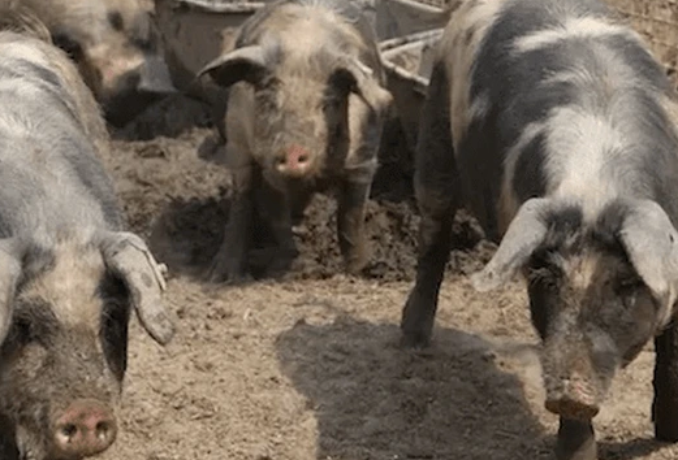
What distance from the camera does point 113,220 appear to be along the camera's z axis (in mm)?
4912

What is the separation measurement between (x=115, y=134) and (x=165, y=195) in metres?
1.35

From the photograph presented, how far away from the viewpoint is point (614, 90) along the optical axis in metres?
5.41

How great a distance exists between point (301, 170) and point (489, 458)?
189cm

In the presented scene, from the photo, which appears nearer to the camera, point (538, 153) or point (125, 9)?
point (538, 153)

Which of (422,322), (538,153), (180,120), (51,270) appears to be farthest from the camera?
(180,120)

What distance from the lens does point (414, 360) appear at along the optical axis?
638 centimetres

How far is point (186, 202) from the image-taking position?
800 cm

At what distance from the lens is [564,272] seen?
15.6 ft

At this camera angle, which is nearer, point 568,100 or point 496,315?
point 568,100

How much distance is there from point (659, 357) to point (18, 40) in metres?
2.46

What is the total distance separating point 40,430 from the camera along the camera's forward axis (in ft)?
13.9

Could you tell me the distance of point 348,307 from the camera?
22.9ft

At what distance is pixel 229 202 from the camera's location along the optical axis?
8.03 metres

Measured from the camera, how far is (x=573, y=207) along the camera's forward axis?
4802mm

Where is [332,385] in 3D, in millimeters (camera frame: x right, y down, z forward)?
(-23, 561, 6184)

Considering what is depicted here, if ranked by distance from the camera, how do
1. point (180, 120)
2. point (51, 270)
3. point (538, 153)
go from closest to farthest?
1. point (51, 270)
2. point (538, 153)
3. point (180, 120)

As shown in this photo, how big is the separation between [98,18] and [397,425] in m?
4.24

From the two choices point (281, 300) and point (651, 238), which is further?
point (281, 300)

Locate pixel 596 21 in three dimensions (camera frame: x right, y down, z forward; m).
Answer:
(0.88, -0.71, 5.87)

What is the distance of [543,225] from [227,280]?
2.73 metres

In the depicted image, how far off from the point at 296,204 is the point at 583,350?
2978mm

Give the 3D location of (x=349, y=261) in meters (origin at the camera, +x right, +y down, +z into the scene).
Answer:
(0.04, 0.14, 7.37)
